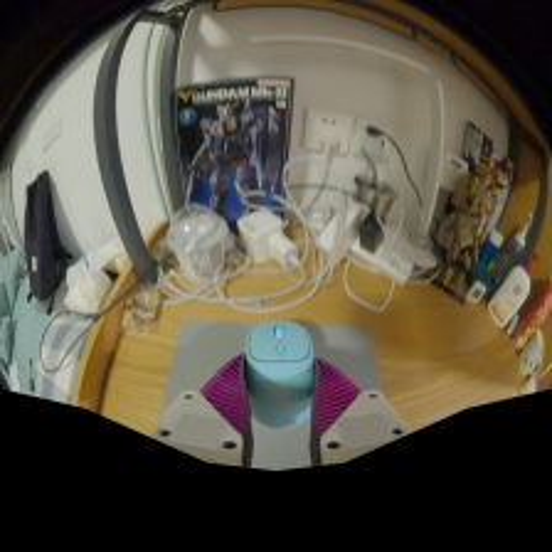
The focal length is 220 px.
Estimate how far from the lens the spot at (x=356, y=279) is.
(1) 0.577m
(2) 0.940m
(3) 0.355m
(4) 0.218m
3
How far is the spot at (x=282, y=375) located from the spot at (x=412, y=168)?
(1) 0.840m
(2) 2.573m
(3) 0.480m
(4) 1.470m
3
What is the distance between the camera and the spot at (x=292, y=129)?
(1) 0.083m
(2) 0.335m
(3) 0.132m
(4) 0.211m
2
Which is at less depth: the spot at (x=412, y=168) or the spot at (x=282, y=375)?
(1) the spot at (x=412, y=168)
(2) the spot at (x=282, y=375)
2
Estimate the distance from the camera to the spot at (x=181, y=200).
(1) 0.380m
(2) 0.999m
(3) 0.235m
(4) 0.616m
1
